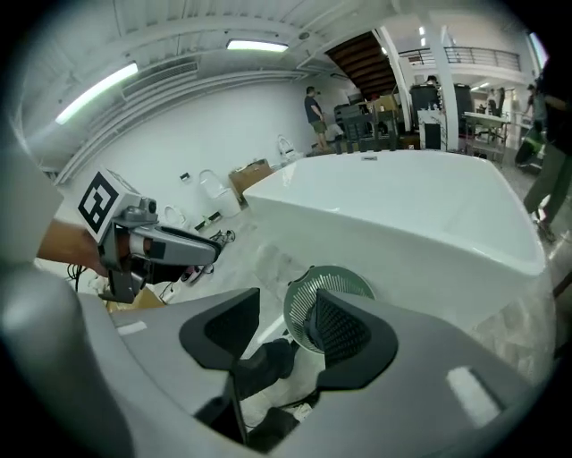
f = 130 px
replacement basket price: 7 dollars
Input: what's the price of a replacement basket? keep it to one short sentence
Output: a replacement basket costs 7 dollars.
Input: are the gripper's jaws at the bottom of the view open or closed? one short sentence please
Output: the gripper is open, with a gap between its two jaws.
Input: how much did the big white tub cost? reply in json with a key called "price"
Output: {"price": "can't tell from the photo"}
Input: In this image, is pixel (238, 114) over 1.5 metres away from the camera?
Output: yes
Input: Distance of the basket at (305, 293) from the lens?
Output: about 0.58 metres
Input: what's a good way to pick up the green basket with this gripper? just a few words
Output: pinch it by the rim
